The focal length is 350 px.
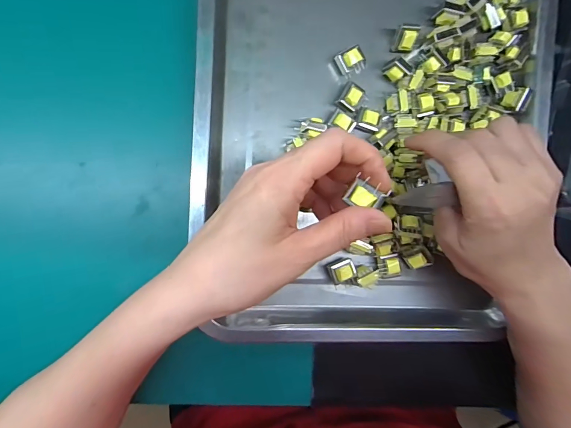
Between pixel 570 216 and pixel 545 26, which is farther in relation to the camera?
pixel 570 216

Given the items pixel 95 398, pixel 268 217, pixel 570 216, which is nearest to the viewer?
pixel 268 217

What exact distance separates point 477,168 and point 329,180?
0.279ft

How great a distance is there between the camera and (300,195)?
7.10 inches

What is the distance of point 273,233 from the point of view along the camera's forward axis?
0.177m

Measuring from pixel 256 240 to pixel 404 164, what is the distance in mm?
170

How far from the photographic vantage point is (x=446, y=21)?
0.979 feet

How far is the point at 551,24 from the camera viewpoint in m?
0.303

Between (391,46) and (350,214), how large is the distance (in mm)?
183

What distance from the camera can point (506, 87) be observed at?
1.024 ft

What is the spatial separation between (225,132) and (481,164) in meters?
0.175

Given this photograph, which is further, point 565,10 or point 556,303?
point 565,10

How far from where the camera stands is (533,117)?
1.018 feet

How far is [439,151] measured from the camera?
225 millimetres

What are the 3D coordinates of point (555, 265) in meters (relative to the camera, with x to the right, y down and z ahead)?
(0.180, 0.035, 0.257)

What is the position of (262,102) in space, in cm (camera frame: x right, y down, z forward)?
(-2.0, -9.0, 28.1)

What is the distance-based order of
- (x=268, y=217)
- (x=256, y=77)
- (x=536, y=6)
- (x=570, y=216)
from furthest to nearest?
1. (x=570, y=216)
2. (x=536, y=6)
3. (x=256, y=77)
4. (x=268, y=217)

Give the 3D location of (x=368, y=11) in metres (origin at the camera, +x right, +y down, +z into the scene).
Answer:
(0.068, -0.171, 0.301)

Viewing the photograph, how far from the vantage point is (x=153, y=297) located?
183 mm

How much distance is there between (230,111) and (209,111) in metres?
0.024

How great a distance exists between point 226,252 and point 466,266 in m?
0.173

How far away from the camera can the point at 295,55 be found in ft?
0.950

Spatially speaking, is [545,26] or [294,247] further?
[545,26]
